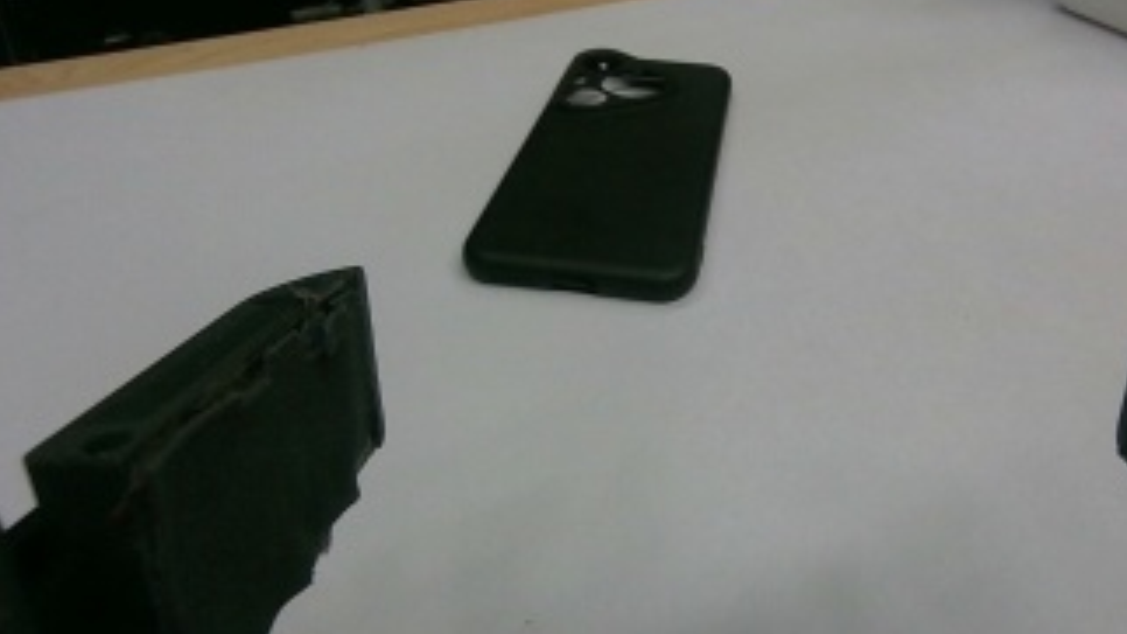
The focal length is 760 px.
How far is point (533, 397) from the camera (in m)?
0.212
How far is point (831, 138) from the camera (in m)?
0.332
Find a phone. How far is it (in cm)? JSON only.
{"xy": [589, 229], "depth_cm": 25.6}
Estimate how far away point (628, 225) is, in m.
0.259
